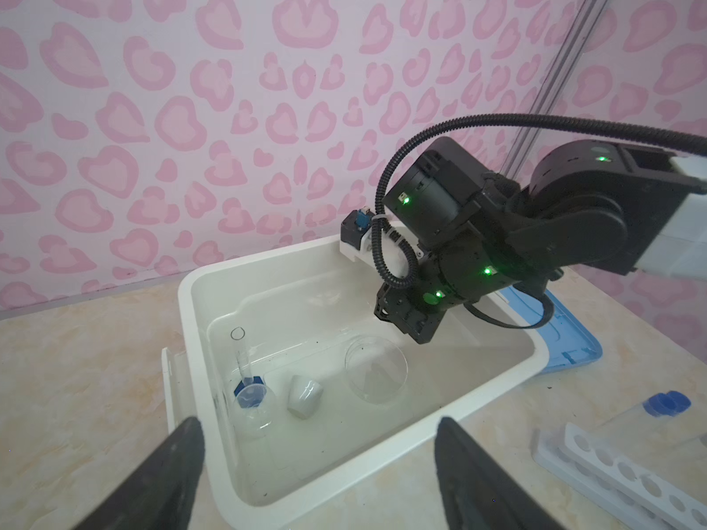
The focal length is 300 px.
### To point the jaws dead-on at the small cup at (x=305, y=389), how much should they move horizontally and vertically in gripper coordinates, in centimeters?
left 1.1 centimeters, down 23.9 centimeters

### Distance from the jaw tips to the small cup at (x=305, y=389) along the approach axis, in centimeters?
23.2 centimeters

